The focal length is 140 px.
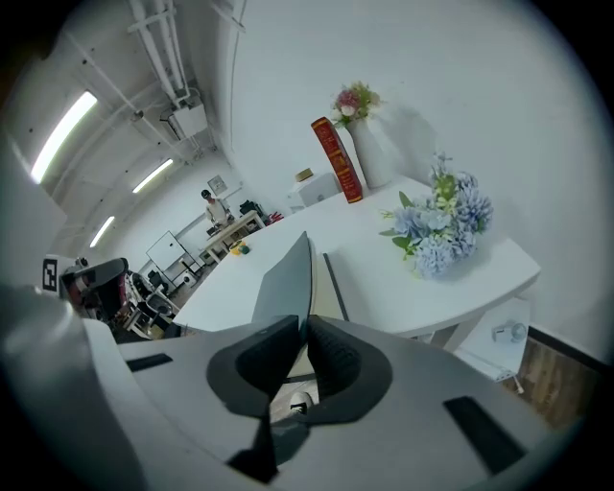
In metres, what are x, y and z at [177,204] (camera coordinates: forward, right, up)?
(3.659, -4.035, 1.180)

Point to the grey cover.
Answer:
(286, 273)

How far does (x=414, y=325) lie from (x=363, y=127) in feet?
1.736

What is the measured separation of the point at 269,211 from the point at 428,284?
12.639ft

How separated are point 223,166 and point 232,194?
99.3 centimetres

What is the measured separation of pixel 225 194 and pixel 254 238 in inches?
180.90

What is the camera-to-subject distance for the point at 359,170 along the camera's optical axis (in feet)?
2.331

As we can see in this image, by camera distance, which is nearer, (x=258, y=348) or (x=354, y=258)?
(x=258, y=348)

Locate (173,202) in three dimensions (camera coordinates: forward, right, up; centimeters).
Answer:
(358.9, -415.1, 124.0)

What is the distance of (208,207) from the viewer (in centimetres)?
273.3

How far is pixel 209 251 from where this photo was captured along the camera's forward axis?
199.0 cm

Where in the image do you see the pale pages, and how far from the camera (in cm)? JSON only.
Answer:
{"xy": [327, 294], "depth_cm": 20.5}

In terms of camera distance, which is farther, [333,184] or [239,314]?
[333,184]

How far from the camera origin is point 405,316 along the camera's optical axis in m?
0.129

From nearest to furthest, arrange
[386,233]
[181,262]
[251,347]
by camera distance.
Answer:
[251,347], [386,233], [181,262]

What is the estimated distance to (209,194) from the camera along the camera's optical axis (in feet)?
8.591

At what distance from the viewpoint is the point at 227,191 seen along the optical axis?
4.377 m

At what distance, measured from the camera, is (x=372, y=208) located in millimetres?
367

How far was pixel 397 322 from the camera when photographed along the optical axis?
0.423ft
